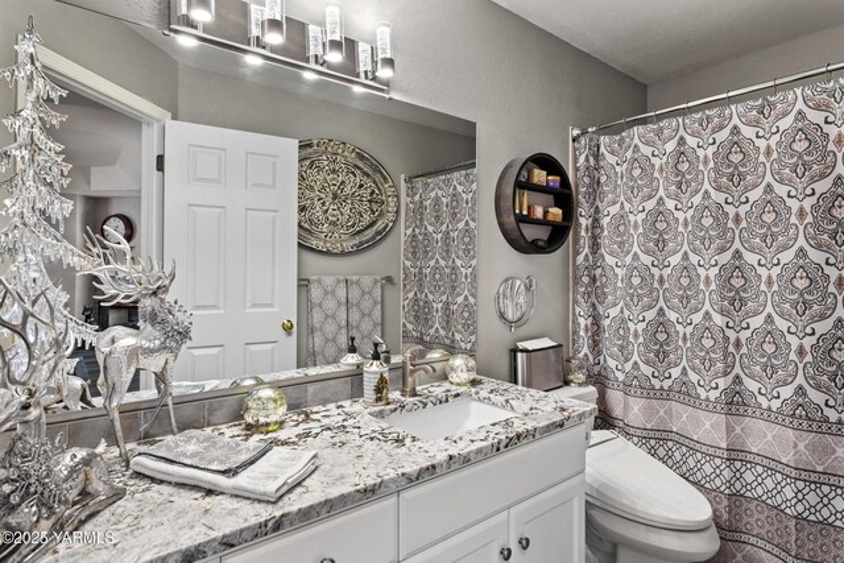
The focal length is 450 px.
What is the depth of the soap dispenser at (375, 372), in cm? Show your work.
Edges: (375, 340), (376, 403)
Physical size ≈ 20.9 cm
Size in pixels = √((376 - 375)² + (403 - 340)²) = 63 px
Depth = focal length · physical size / size in pixels = 450 · 20.9 / 63 = 149.3 cm
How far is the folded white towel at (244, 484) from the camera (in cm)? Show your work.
Edges: (130, 469), (317, 457)
Physical size ≈ 38.6 cm
Size in pixels = √((317 - 130)² + (469 - 457)²) = 187 px
Depth = focal length · physical size / size in pixels = 450 · 38.6 / 187 = 92.9 cm
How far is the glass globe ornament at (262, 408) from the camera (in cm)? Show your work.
Edges: (264, 385), (264, 432)
Physical size ≈ 13.2 cm
Size in pixels = 432 - 385 = 47 px
Depth = focal length · physical size / size in pixels = 450 · 13.2 / 47 = 126.4 cm
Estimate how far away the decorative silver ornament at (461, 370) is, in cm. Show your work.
Edges: (461, 353), (461, 386)
Physical size ≈ 12.6 cm
Size in pixels = 386 - 353 = 33 px
Depth = focal length · physical size / size in pixels = 450 · 12.6 / 33 = 171.8 cm
